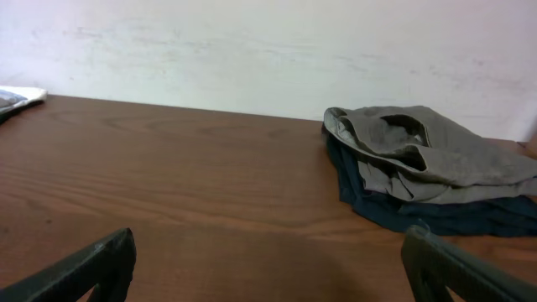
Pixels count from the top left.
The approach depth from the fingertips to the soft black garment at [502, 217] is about 20.0 centimeters.
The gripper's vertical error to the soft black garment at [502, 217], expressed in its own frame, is 14.5 centimeters down.
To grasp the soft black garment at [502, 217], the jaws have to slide right.
